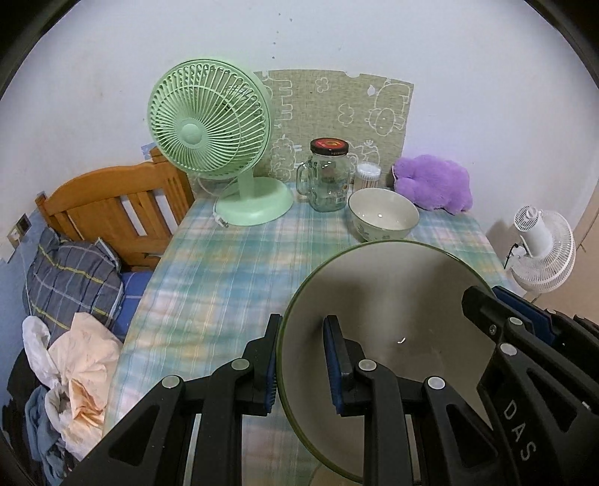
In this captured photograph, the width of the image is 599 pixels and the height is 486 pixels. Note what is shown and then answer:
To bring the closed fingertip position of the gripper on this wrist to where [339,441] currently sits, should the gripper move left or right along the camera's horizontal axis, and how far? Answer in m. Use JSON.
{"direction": "right", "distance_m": 0.018}

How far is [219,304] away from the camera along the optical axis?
0.323 meters

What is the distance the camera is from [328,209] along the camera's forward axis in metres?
0.459

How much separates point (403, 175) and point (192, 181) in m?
0.549

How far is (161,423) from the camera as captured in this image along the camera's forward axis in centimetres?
4.5

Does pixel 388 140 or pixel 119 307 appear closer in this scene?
pixel 388 140

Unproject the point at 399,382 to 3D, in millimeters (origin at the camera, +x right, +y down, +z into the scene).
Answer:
(35, 44, 70)

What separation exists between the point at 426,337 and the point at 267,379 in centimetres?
11.7

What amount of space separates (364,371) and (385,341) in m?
0.086

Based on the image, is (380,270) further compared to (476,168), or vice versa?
(476,168)

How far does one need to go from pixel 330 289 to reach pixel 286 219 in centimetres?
35.2

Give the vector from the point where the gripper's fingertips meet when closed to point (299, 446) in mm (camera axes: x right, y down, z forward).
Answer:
(-3, 173, 65)

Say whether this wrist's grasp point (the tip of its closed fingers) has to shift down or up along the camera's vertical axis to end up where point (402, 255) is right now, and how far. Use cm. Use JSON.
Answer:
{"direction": "up", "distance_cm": 3.8}

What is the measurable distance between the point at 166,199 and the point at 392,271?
0.682 meters

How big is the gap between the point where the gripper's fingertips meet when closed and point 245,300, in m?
0.216

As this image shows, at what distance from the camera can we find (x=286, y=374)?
3.35 inches

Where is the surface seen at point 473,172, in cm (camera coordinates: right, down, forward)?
(48.4, -24.9, 48.0)

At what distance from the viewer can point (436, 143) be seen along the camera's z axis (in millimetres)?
444

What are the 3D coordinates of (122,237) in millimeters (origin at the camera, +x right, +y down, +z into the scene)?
(-692, -92, 690)

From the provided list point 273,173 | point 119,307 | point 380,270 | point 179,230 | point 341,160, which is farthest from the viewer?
point 119,307

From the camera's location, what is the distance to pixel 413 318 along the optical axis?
0.458ft

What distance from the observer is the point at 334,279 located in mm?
120

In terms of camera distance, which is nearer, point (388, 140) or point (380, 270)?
point (380, 270)

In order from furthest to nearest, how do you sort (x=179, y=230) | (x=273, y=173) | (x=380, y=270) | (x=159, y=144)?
(x=273, y=173), (x=179, y=230), (x=159, y=144), (x=380, y=270)

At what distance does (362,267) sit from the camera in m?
0.128

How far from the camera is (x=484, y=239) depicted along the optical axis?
1.365 ft

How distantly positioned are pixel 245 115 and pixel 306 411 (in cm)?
31.7
